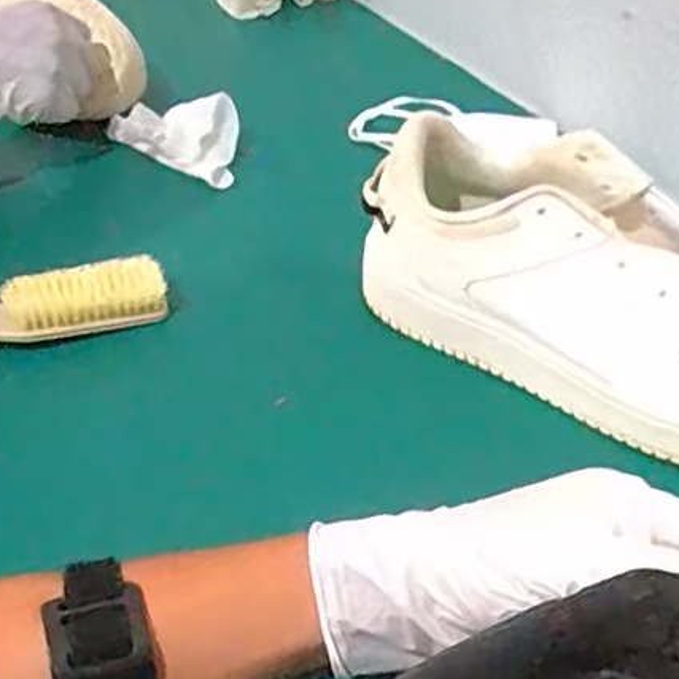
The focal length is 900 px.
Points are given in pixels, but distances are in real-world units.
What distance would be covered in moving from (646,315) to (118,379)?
1.263ft

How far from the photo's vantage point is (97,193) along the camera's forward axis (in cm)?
66.2

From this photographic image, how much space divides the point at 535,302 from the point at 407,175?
9.2 cm

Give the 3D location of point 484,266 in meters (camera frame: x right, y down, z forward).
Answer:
(0.072, -0.037, 0.462)

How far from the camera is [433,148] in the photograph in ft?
1.639

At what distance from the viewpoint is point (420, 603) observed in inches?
13.16

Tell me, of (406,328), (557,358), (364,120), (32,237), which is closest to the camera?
(557,358)

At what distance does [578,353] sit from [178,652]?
24.7cm

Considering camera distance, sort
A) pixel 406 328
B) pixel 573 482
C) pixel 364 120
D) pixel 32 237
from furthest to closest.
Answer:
pixel 364 120, pixel 32 237, pixel 406 328, pixel 573 482

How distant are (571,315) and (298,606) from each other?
0.209 metres

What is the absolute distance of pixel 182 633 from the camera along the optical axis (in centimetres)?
33.3

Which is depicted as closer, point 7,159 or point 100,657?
point 100,657

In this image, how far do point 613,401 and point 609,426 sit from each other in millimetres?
14

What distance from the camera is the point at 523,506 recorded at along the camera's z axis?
0.340 meters

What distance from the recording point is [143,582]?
33.8 centimetres

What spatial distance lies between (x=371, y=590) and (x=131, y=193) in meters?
0.415

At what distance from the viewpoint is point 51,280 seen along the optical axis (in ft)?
1.700

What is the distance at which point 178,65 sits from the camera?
2.910 feet

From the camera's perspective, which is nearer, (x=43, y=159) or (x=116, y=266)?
(x=116, y=266)

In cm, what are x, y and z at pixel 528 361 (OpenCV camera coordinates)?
(9.8, 1.2, 48.2)

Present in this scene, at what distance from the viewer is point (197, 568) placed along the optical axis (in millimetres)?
342

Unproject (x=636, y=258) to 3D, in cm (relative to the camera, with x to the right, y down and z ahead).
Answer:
(13.9, -3.8, 43.8)

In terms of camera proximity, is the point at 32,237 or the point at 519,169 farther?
the point at 32,237
